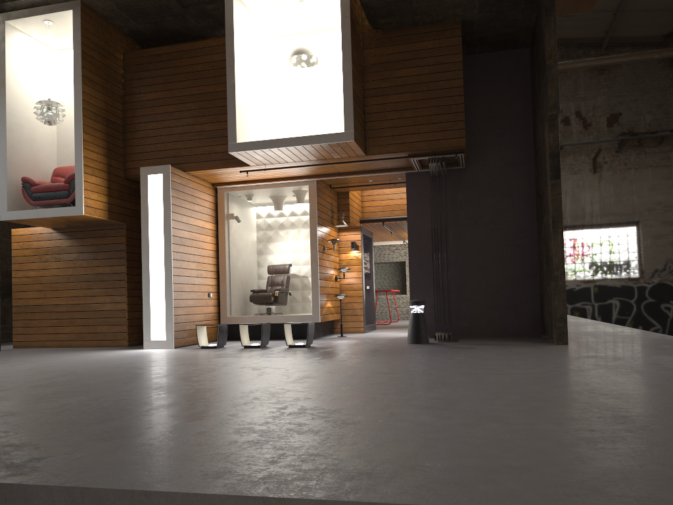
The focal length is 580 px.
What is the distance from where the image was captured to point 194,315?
10436 mm

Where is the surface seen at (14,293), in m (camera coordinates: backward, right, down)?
(-11.03, -6.11, 0.23)

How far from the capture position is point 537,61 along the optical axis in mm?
9201

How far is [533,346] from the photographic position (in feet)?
26.2

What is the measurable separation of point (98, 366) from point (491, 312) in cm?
652

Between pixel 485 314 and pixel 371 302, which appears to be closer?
pixel 485 314

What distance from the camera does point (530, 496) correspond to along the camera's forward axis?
2.06 metres

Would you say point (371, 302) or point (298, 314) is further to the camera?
point (371, 302)

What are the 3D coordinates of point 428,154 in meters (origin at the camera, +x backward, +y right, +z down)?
(-9.33, 1.47, -2.03)

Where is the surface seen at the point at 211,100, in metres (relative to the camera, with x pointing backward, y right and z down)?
(-10.16, -2.17, -3.16)

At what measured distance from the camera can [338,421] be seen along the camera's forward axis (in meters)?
3.42

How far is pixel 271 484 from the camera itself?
7.45 ft

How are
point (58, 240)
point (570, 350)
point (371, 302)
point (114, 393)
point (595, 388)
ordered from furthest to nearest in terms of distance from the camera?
point (371, 302) → point (58, 240) → point (570, 350) → point (114, 393) → point (595, 388)

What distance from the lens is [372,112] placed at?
9480mm

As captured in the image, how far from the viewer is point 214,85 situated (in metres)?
10.2

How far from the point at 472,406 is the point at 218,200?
865 centimetres

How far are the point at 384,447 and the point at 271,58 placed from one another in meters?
9.45

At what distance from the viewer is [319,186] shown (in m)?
11.2

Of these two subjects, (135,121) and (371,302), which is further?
(371,302)

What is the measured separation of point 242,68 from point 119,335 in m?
5.12

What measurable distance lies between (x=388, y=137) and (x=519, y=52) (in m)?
3.09

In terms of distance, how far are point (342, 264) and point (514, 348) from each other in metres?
5.46

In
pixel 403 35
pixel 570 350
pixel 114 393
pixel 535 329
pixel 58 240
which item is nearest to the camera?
pixel 114 393
